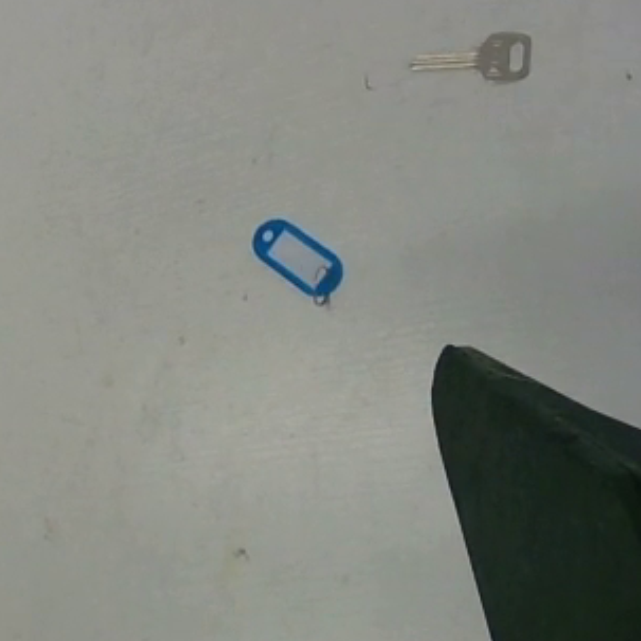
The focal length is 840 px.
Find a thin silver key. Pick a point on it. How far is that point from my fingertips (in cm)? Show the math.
Where the fingertips would meet: at (180, 360), depth ≈ 14.9 cm
Thin silver key: at (504, 56), depth ≈ 37.1 cm
Ahead = object depth - fingertip depth = 37.1 - 14.9 = 22.2 cm
Right of the fingertips ≈ 14.1 cm
Down from the fingertips ≈ -10.8 cm
Straight-line distance = √(ahead² + right² + down²) = √(22.2² + 14.1² + (-10.8)²) = 28.4 cm
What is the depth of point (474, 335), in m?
0.345
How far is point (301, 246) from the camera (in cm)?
38.8
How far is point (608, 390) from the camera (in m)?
0.318
